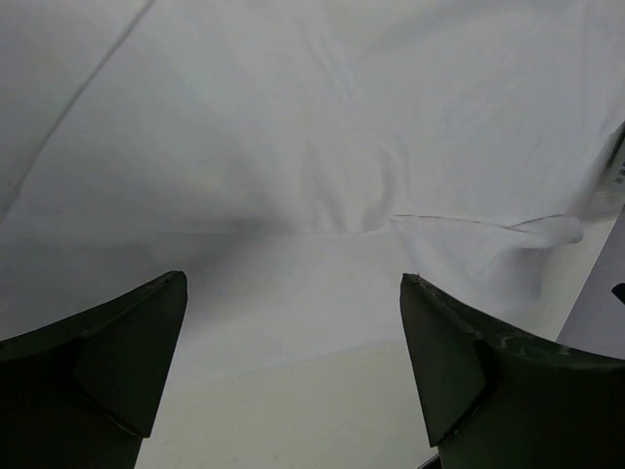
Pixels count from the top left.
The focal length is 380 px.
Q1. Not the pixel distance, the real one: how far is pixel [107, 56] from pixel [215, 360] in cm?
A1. 17.0 cm

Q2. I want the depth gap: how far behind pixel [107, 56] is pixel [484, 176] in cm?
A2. 18.7 cm

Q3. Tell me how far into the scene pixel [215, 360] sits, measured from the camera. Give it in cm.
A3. 23.2 cm

